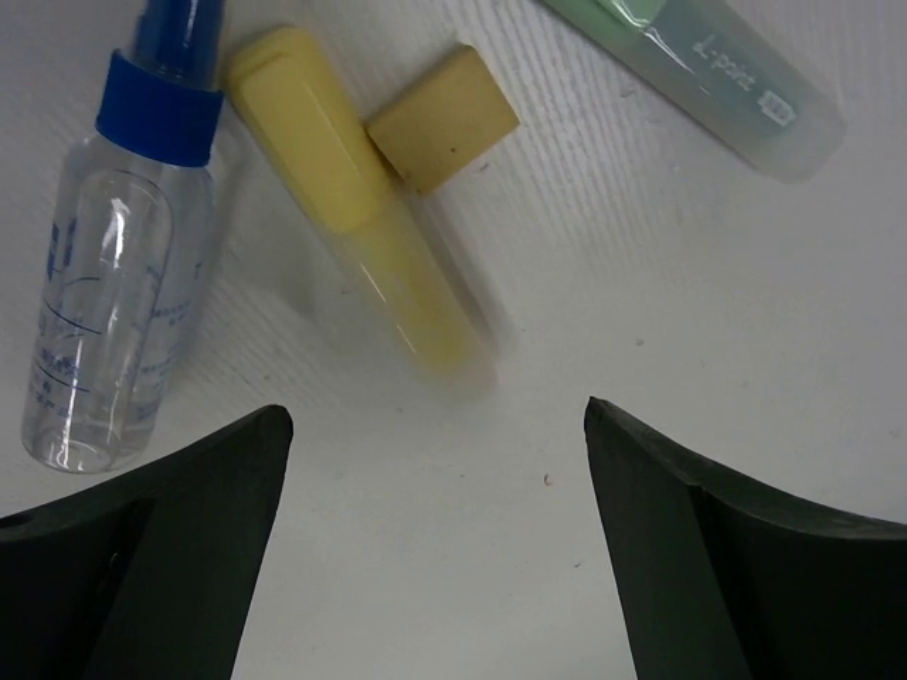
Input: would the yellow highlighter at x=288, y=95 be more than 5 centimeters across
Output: no
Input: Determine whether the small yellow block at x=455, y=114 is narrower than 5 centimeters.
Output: yes
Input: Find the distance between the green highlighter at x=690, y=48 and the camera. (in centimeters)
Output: 13.8 centimeters
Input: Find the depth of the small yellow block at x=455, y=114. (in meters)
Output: 0.136 meters
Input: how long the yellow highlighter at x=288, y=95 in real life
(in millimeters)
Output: 109 millimeters
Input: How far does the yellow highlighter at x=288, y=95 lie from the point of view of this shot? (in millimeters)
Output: 124 millimeters
